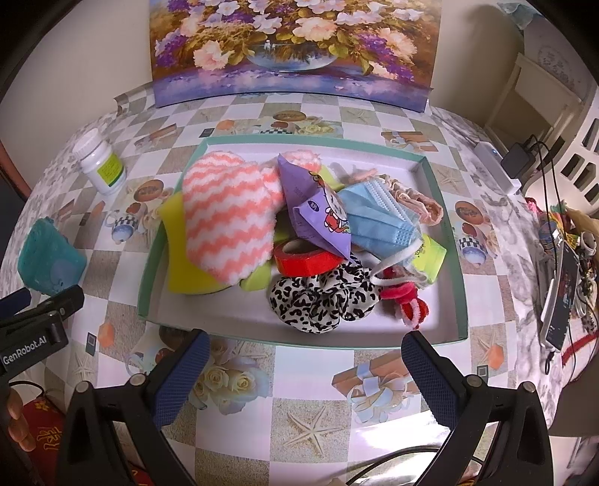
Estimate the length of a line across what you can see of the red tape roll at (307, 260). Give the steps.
True size ≈ 5.2 cm
Edges: (273, 257), (341, 257)
Size in pixels = 341 - 273 = 68 px
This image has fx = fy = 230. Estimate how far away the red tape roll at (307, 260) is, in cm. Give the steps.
Depth = focal length × true size / size in pixels = 230 × 5.2 / 68 = 17.6 cm
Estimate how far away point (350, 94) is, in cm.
35.1
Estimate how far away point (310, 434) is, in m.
0.151
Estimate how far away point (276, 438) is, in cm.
14.9
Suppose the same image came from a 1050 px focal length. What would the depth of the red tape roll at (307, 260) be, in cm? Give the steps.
Depth = focal length × true size / size in pixels = 1050 × 5.2 / 68 = 80.3 cm
